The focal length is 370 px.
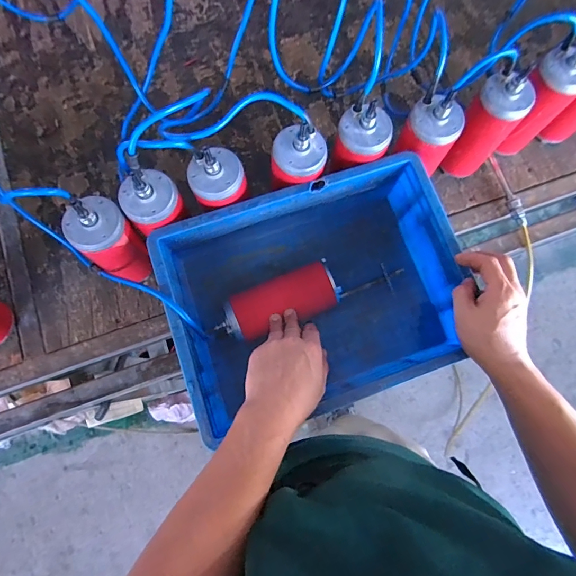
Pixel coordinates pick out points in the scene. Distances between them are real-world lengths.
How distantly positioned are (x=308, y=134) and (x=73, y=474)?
4.492 ft

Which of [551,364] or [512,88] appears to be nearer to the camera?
[512,88]

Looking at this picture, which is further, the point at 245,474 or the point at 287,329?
the point at 287,329

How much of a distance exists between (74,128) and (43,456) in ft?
3.752

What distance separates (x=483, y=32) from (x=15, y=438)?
1.768 m

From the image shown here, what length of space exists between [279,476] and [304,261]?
1.110 feet

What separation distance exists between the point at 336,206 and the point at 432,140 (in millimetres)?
169

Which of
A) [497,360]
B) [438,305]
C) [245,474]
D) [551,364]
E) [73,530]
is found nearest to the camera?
[245,474]

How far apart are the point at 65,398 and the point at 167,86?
1.955ft

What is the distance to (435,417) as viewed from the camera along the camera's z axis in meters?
1.312

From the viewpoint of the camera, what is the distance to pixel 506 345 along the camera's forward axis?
0.414m

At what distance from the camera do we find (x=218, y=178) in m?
0.483

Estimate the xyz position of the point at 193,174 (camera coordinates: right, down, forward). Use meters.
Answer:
(-0.125, -0.150, 0.484)

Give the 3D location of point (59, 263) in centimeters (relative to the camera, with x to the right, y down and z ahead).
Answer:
(-39.2, -4.1, 62.7)

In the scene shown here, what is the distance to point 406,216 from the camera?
59.0 centimetres

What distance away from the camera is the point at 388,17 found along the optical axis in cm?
75.5

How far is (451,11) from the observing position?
772 millimetres

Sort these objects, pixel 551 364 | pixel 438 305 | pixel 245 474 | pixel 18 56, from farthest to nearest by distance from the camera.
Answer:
pixel 551 364 > pixel 18 56 > pixel 438 305 > pixel 245 474

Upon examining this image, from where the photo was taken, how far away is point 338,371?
1.941 feet

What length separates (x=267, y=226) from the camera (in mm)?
606

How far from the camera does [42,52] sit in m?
0.724

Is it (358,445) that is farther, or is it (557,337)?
(557,337)

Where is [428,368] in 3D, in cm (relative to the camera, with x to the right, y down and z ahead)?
(17.8, 10.3, 46.6)
